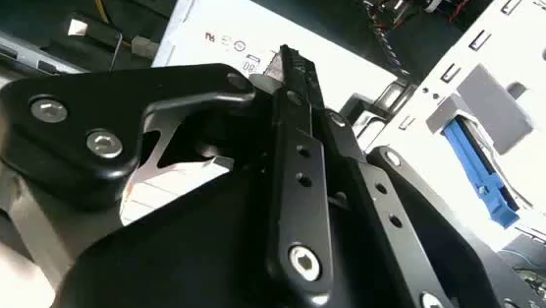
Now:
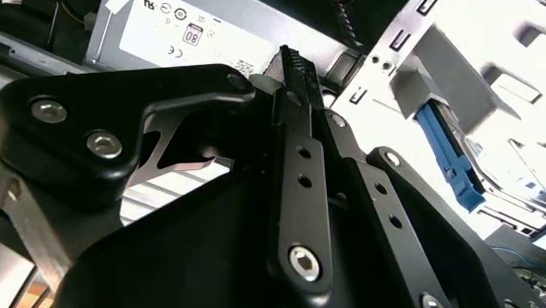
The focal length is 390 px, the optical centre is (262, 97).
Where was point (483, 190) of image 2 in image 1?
[517, 207]
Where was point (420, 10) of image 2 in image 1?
[472, 46]
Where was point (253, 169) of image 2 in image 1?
on the gripper
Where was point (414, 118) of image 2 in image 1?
[442, 133]
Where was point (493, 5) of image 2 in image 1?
[519, 24]
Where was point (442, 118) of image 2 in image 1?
[470, 134]
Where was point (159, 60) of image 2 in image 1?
hidden
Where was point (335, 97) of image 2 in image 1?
[384, 124]
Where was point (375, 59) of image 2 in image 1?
[425, 90]
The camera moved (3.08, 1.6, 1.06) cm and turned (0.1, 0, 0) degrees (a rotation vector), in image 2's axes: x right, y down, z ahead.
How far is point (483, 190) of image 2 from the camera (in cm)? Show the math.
Match in image 1: (517, 207)
Lens distortion: small
Corrected for the turn = (517, 207) rotated by (-0.1, 0, 0) degrees = (517, 208)
Shift in x = 517 - 483 = 34 px
Pixels from centre = 517 - 262 = 255 px
Depth = (focal length * move right - pixels from centre * move ahead) / shift = (390 * 3.08 - 255 * 1.06) / 34 = (1201.2 - 270.3) / 34 = 930.9 / 34 = 27.4 cm
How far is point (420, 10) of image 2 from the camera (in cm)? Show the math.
Match in image 1: (472, 46)
Lens distortion: small
Corrected for the turn = (472, 46) rotated by (-0.1, 0, 0) degrees = (472, 47)
Shift in x = 472 - 420 = 52 px
Pixels from centre = 472 - 262 = 210 px
Depth = (focal length * move right - pixels from centre * move ahead) / shift = (390 * 3.08 - 210 * 1.06) / 52 = (1201.2 - 222.6) / 52 = 978.6 / 52 = 18.8 cm
